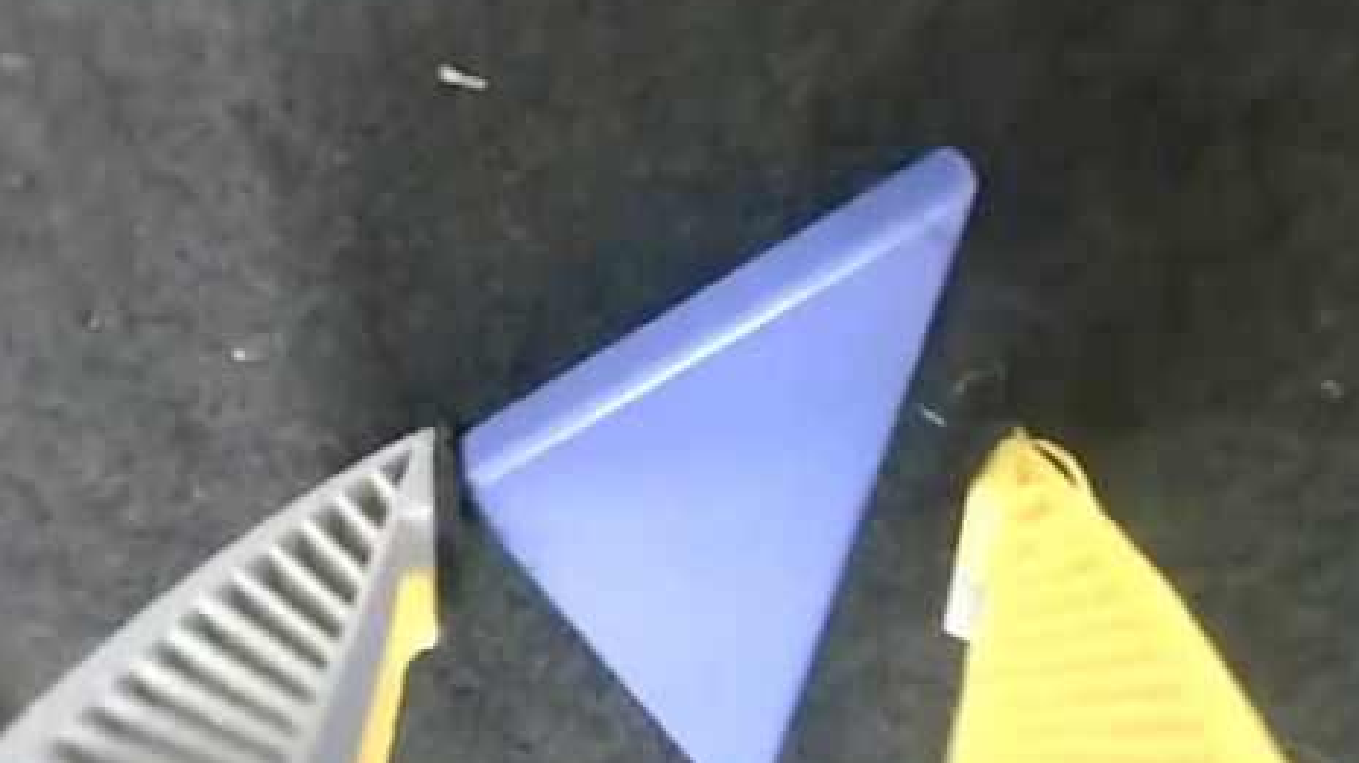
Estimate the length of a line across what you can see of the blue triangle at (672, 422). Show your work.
True size: about 2.8 cm
Opposite edges: (552, 380), (869, 491)
Size in the image = sqrt((869 - 552)^2 + (491 - 380)^2) = 336 px
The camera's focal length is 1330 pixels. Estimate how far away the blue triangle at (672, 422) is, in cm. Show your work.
Distance from the camera = focal length * true size / size in the image = 1330 * 2.8 / 336 = 11.1 cm
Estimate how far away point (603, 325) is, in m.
0.110
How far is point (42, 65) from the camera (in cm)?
10.0
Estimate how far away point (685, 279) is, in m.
0.108
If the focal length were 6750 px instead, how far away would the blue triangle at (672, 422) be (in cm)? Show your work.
Distance from the camera = focal length * true size / size in the image = 6750 * 2.8 / 336 = 56.2 cm
